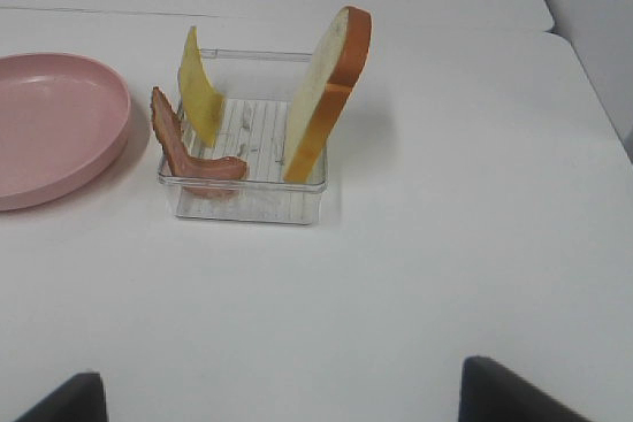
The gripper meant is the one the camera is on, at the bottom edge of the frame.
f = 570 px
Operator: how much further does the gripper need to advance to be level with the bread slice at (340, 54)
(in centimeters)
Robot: Approx. 34.5cm.
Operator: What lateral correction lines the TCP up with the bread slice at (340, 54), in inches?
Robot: 2.2in right.
